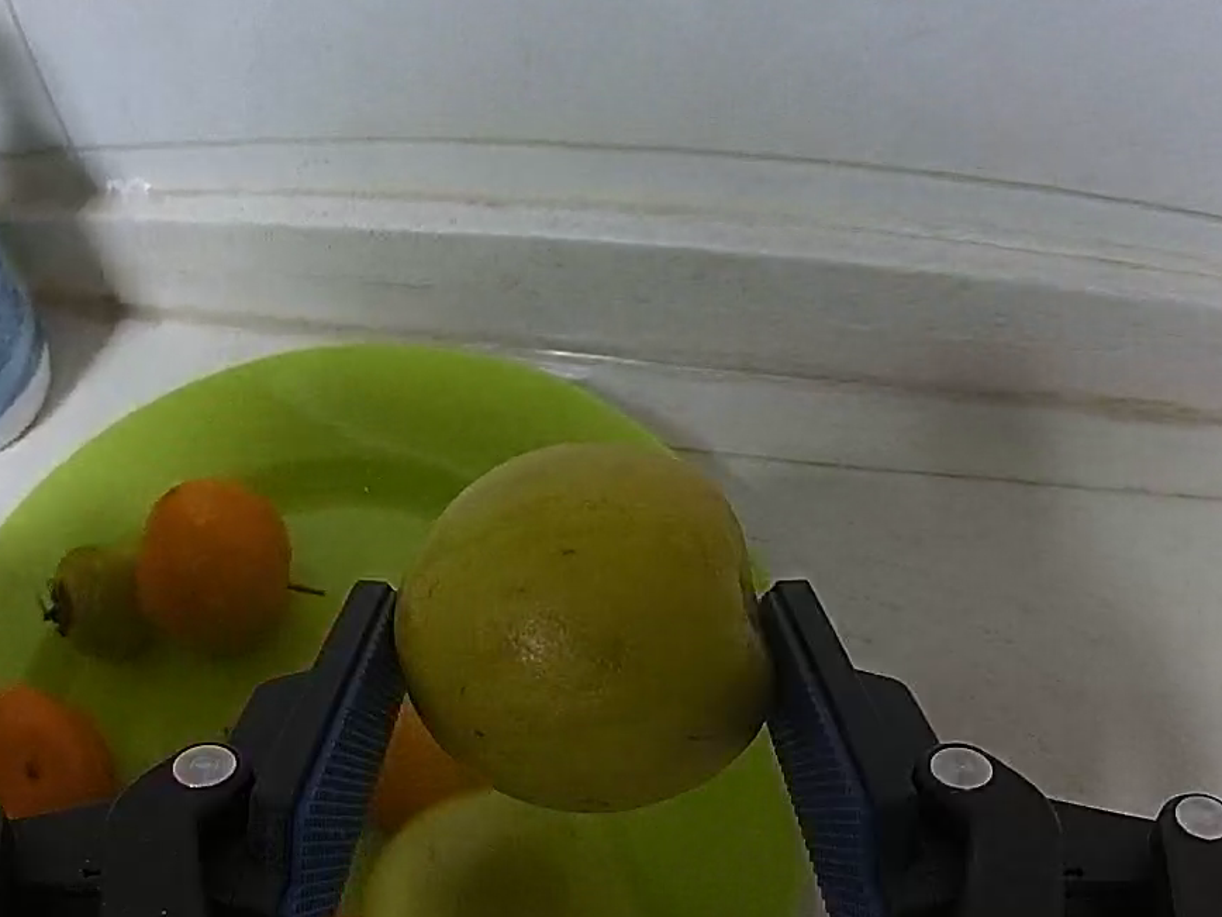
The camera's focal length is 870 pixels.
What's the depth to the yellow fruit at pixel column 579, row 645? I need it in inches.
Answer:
3.8
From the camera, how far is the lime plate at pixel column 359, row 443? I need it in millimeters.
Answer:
224
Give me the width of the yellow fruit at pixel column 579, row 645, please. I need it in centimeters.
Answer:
4.5
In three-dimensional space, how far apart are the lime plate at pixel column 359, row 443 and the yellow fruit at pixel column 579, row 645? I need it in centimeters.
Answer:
14.1
